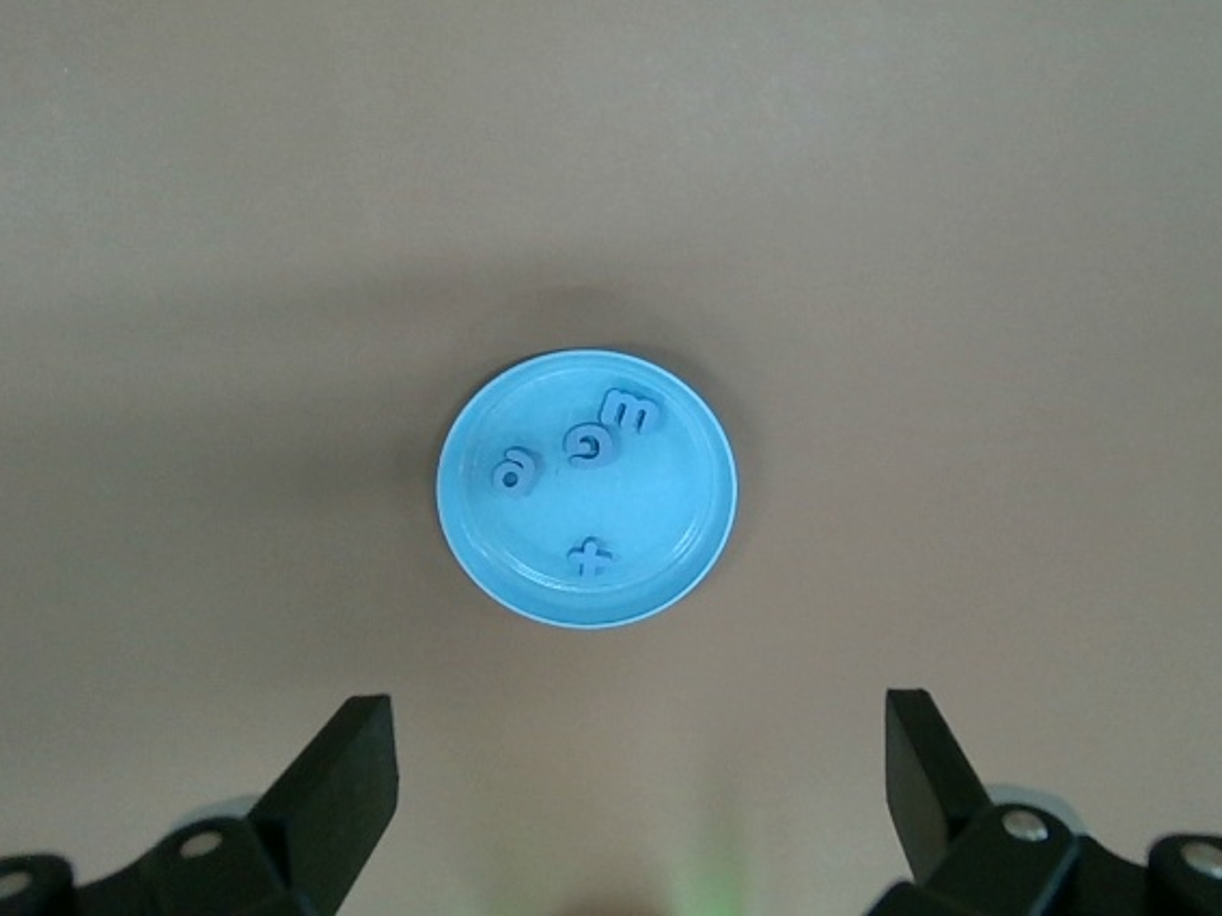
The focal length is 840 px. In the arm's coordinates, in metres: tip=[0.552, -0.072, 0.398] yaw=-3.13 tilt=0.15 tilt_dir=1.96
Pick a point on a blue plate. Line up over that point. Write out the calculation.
Blue plate: pixel (587, 479)
Going straight down, the gripper lands at: (635, 337)
Offset right in the image ≈ -0.036 m
Offset up in the image ≈ -0.097 m
Image right, in the arm's axes = (cos(yaw), sin(yaw)) = (cos(-3.13), sin(-3.13)) = (-1.000, -0.012)
Image up, in the arm's axes = (-sin(yaw), cos(yaw)) = (0.012, -1.000)
Move = offset right × image right + offset up × image up = -0.036 × (-1.000, -0.012) + (-0.097) × (0.012, -1.000) = (0.035, 0.097) m
Goal = tip + move = (0.552, -0.072) + (0.035, 0.097) = (0.587, 0.025) m
Length of the move = √(0.035² + 0.097²) = 0.103 m
Already lined up (within 0.02 m)? 0.103 ≥ 0.02, so no
